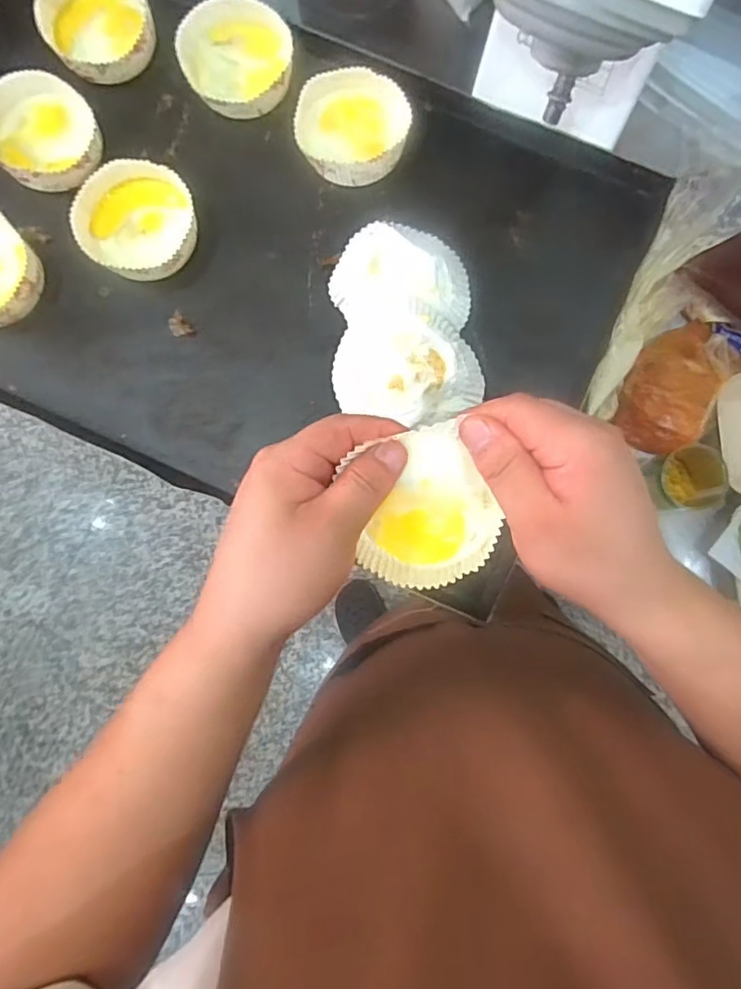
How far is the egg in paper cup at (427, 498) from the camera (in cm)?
32.3
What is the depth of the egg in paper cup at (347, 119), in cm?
48.0
